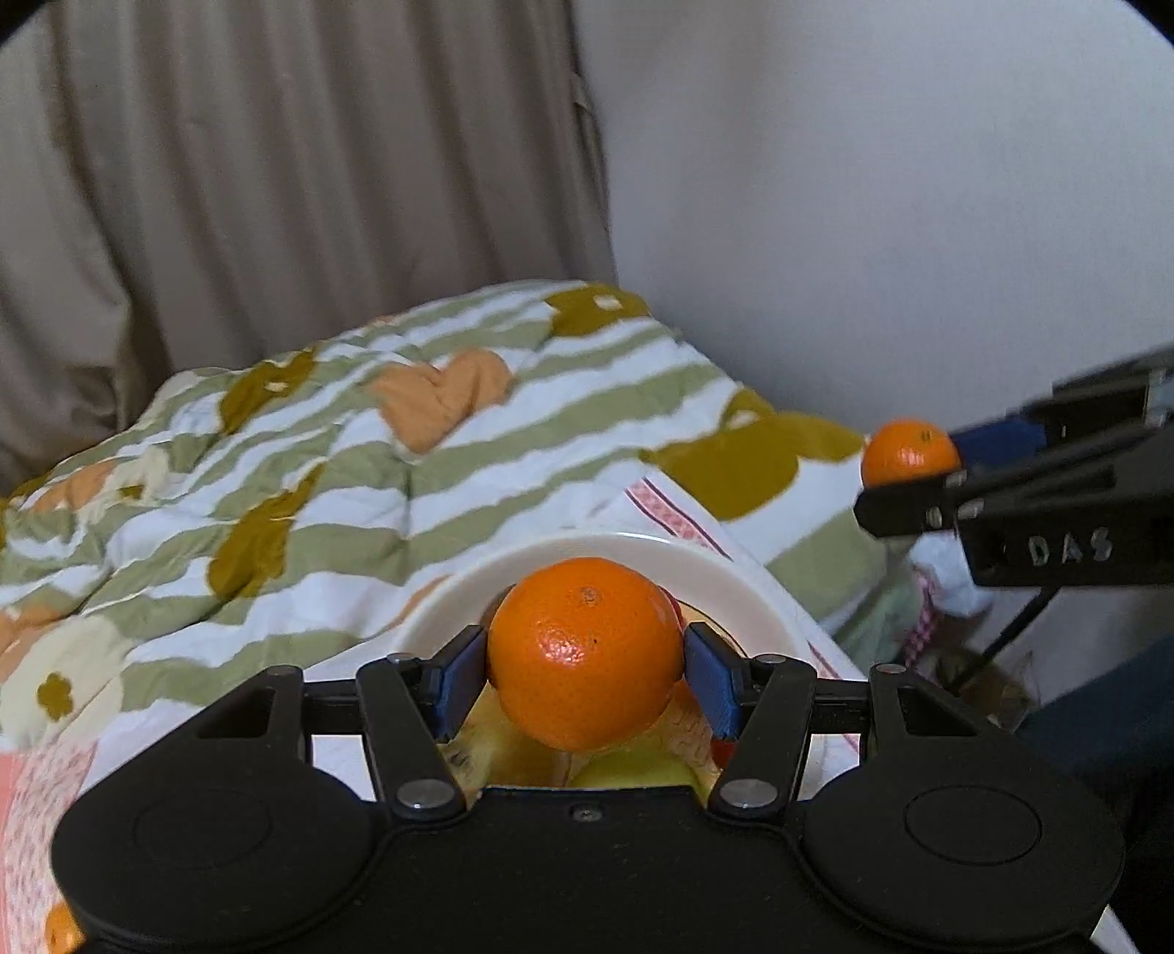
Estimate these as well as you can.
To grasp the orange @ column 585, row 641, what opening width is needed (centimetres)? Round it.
5
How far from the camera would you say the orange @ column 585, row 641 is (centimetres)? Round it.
13
